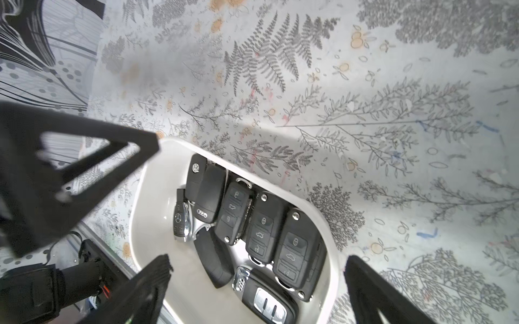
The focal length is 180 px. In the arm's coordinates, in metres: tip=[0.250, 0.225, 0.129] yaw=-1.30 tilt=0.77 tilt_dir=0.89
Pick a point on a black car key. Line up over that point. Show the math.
Black car key: pixel (269, 301)
Where the gripper would land: (301, 234)
Error right in the image ≈ -0.042 m
Error up in the image ≈ -0.073 m
Image right, in the arm's axes = (cos(yaw), sin(yaw)) = (cos(-1.30), sin(-1.30)) = (0.267, -0.964)
Image up, in the arm's axes = (-sin(yaw), cos(yaw)) = (0.964, 0.267)
Move = error right · image right + error up · image up = -0.042 · (0.267, -0.964) + (-0.073) · (0.964, 0.267) = (-0.082, 0.021) m
New position = tip + move = (0.250, 0.225) + (-0.082, 0.021) = (0.168, 0.246) m
Length of the move = √((-0.082)² + 0.021²) = 0.085 m
Lined up before the move (within 0.02 m)? 0.085 ≥ 0.02, so no
